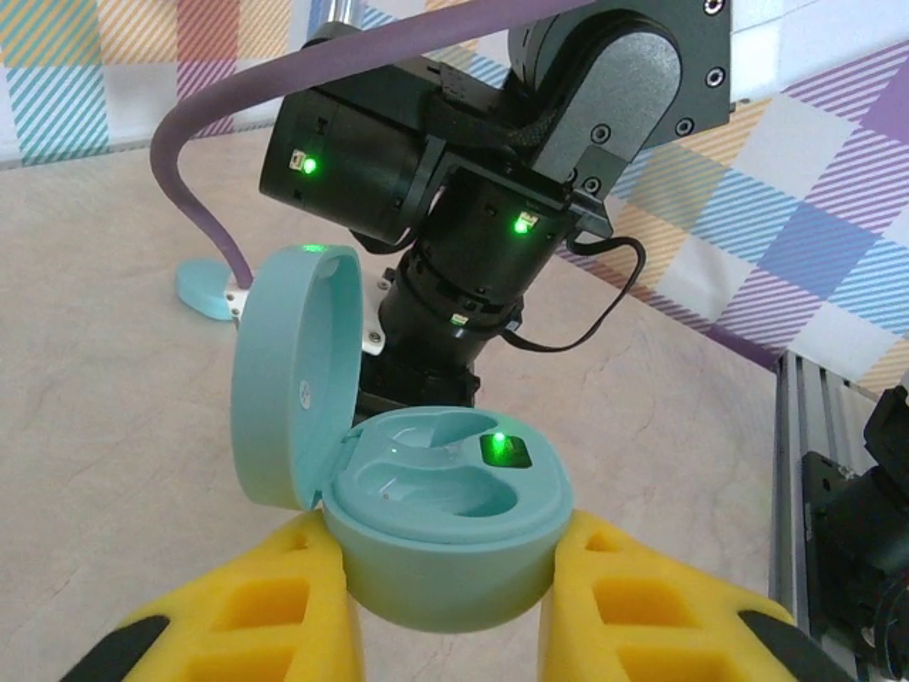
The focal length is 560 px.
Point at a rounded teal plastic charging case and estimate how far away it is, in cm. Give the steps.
Pixel: (446, 533)
Edges: (243, 317), (535, 602)
Apparent size = √((535 − 243)² + (602 − 317)²) = 408 px
Real size ≈ 5.5 cm
Depth = focal length × real size / apparent size = 560 × 5.5 / 408 = 7.5 cm
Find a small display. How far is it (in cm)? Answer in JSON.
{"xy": [503, 451], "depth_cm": 10.1}
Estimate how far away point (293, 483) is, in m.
0.075
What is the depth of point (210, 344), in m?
0.404
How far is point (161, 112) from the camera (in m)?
0.623
